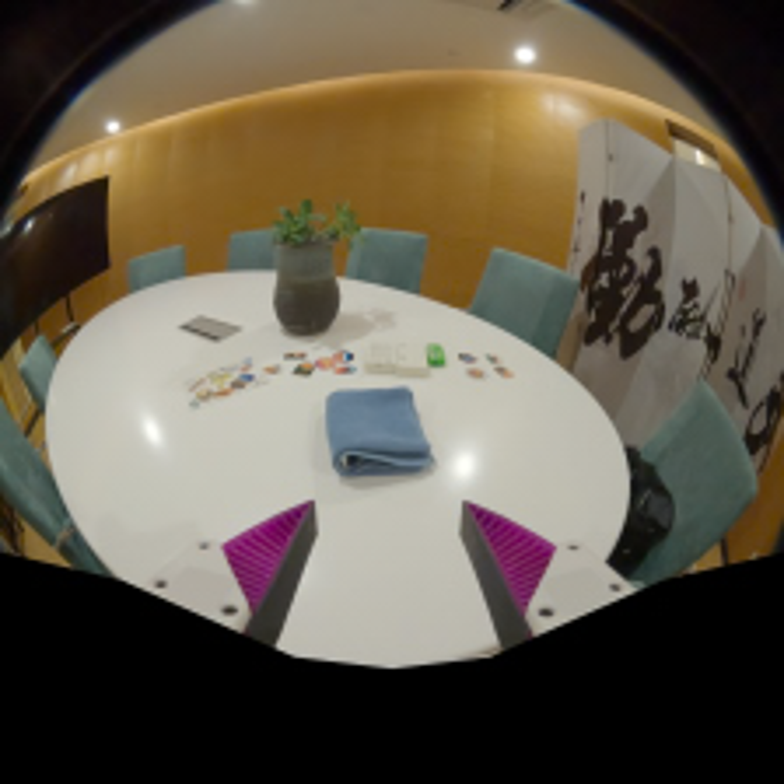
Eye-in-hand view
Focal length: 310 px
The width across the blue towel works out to 16.2 centimeters.
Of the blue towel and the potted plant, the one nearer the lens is the blue towel.
